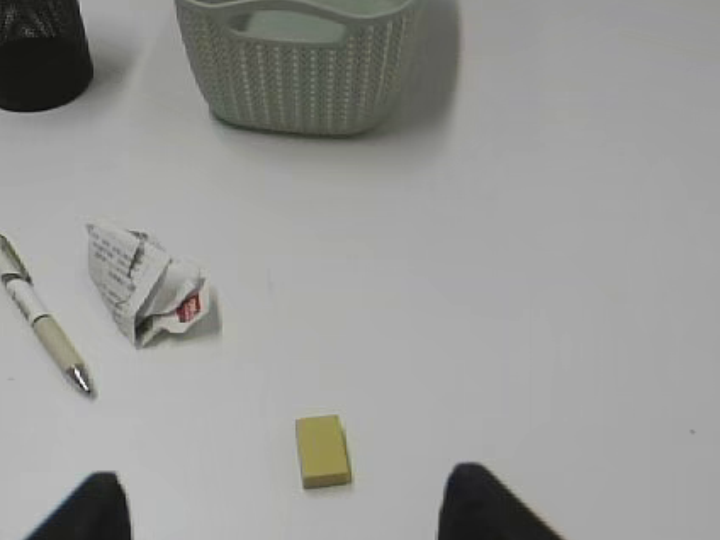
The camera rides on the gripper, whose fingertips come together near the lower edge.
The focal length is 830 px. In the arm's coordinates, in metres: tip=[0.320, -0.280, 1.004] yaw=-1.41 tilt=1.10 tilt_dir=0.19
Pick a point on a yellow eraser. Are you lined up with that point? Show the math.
Yellow eraser: at (320, 437)
Going straight down, the gripper lands: below the picture
Offset right in the picture ≈ 0.009 m
Offset up in the picture ≈ 0.154 m
Picture right, in the arm's axes = (cos(yaw), sin(yaw)) = (cos(-1.41), sin(-1.41)) = (0.160, -0.987)
Picture up, in the arm's axes = (-sin(yaw), cos(yaw)) = (0.987, 0.160)
Move = offset right × picture right + offset up × picture up = 0.009 × (0.160, -0.987) + 0.154 × (0.987, 0.160) = (0.153, 0.016) m
Goal = tip + move = (0.320, -0.280) + (0.153, 0.016) = (0.473, -0.264) m
Distance to move = √(0.153² + 0.016²) = 0.154 m
Lined up (within 0.02 m)? 0.154 ≥ 0.02, so no
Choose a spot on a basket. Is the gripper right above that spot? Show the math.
Basket: at (309, 58)
Going straight down, the gripper lands: below the picture
Offset right in the picture ≈ 0.012 m
Offset up in the picture ≈ 0.376 m
Picture right, in the arm's axes = (cos(yaw), sin(yaw)) = (cos(-1.41), sin(-1.41)) = (0.160, -0.987)
Picture up, in the arm's axes = (-sin(yaw), cos(yaw)) = (0.987, 0.160)
Move = offset right × picture right + offset up × picture up = 0.012 × (0.160, -0.987) + 0.376 × (0.987, 0.160) = (0.373, 0.048) m
Goal = tip + move = (0.320, -0.280) + (0.373, 0.048) = (0.693, -0.232) m
Distance to move = √(0.373² + 0.048²) = 0.376 m
Lined up (within 0.02 m)? 0.376 ≥ 0.02, so no
